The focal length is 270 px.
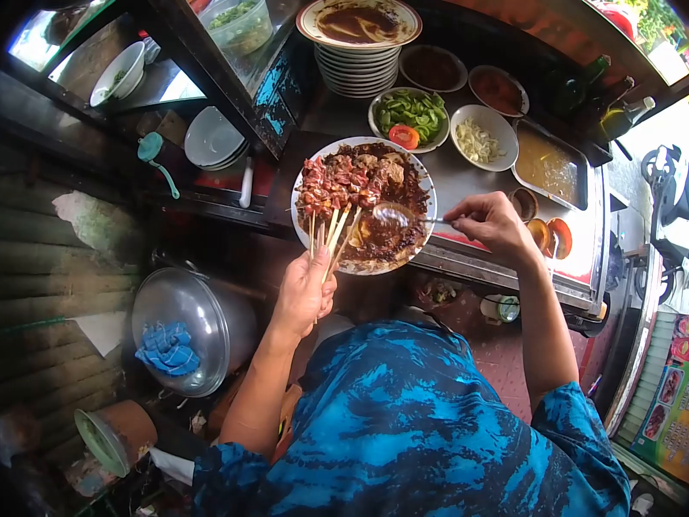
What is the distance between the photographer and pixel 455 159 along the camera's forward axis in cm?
52.3

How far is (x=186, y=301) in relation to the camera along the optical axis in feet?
1.896

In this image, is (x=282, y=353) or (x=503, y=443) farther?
(x=282, y=353)

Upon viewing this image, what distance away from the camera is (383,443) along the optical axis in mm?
191

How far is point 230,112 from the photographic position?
29.3cm

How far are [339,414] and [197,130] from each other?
23.38 inches

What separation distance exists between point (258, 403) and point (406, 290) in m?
0.969

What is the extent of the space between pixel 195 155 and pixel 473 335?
1.422m

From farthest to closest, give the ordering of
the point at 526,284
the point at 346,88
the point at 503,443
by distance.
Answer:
the point at 346,88 > the point at 526,284 > the point at 503,443

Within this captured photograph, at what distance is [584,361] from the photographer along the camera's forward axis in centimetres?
115.5

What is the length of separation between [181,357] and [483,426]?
0.598m

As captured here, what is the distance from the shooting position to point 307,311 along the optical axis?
0.317 meters

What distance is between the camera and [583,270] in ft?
1.478

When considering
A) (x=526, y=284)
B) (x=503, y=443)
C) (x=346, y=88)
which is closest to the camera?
(x=503, y=443)

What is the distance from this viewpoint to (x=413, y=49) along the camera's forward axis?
17.87 inches

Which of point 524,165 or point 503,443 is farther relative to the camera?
point 524,165

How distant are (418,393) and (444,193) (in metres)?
0.420

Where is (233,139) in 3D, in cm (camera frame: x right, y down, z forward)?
(-24.7, -26.2, 50.7)

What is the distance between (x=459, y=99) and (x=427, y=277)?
0.781 metres

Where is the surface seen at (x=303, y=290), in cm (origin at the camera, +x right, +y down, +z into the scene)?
(-5.0, 3.9, 31.6)

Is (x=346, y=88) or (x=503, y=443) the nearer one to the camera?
(x=503, y=443)

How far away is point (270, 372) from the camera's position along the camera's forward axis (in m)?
0.305

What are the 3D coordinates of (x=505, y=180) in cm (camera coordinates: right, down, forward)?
(34.7, -17.3, 48.0)
